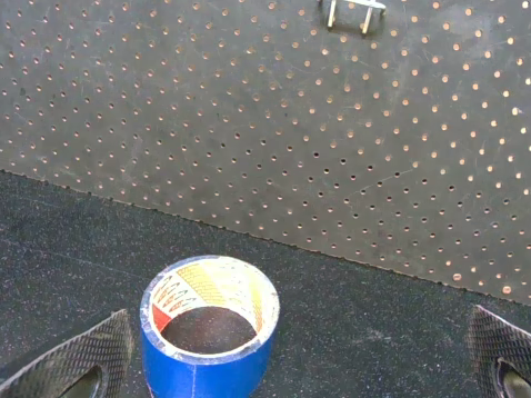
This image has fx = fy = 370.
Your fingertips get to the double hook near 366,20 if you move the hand forty-six millimetres right, sixty-four millimetres up and two hundred forty-two millimetres forward.
